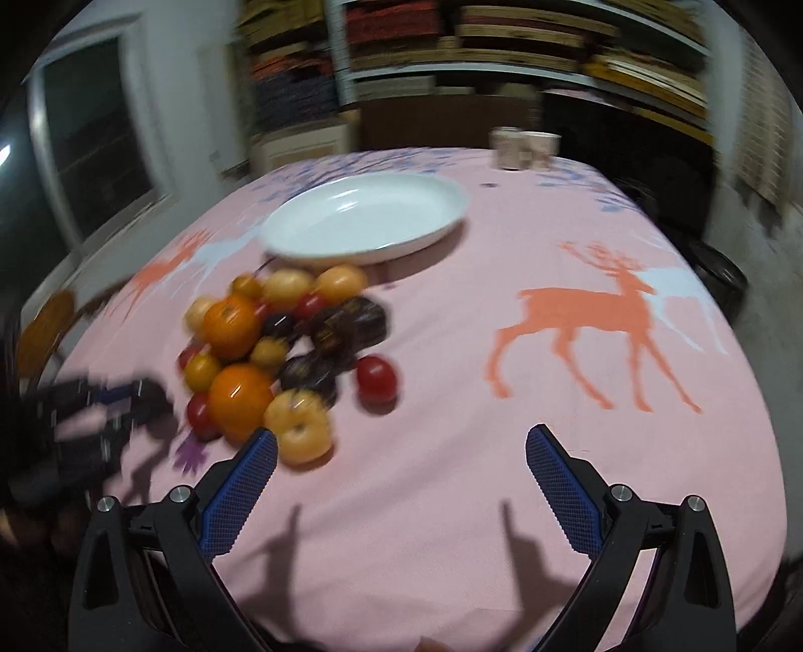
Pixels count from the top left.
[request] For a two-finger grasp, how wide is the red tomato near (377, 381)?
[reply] The breadth of the red tomato near (377, 381) is about 1.0 inches.
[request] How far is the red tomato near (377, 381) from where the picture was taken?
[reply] The red tomato near (377, 381) sits 7.2 inches from the camera.
